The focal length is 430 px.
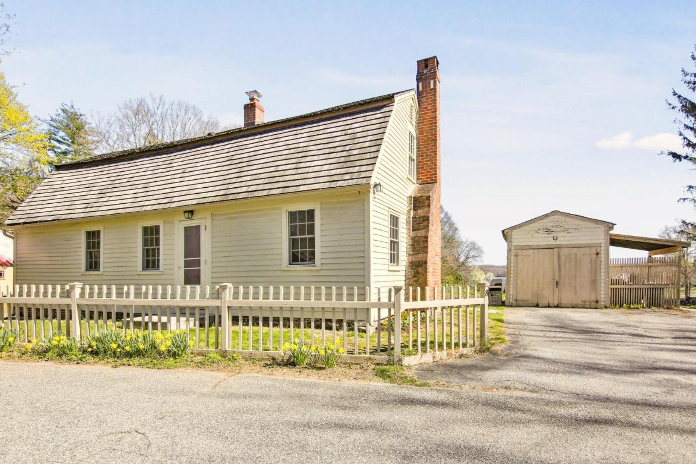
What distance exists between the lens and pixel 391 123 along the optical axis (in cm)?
1187

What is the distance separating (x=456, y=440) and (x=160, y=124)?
3883 cm

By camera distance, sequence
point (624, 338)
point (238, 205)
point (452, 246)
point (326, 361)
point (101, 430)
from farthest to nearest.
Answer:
1. point (452, 246)
2. point (238, 205)
3. point (624, 338)
4. point (326, 361)
5. point (101, 430)

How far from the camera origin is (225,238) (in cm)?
1252

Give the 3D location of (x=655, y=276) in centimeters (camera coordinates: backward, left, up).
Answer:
(-1781, -1292, -185)

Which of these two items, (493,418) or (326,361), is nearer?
(493,418)

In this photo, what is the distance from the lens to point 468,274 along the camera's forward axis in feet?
146

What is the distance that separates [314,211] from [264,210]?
5.14 ft

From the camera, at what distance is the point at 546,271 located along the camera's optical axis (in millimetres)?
19085

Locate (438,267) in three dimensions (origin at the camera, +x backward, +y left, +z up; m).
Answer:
(-14.65, -3.12, -1.21)

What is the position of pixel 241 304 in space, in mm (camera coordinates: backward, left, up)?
(-7221, 1787, -1227)

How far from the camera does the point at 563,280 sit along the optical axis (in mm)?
18743

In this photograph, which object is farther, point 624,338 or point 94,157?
point 94,157

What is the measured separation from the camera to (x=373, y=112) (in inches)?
474

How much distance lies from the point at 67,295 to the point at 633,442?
981cm

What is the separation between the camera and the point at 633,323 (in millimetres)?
12429

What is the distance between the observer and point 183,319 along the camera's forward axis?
10.6 meters

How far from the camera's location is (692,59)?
76.2ft

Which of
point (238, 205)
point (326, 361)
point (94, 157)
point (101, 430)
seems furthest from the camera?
point (94, 157)

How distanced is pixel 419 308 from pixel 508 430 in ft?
9.43

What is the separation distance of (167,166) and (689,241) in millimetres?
26097

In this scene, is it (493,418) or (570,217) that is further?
(570,217)

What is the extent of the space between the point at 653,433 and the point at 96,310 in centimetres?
874
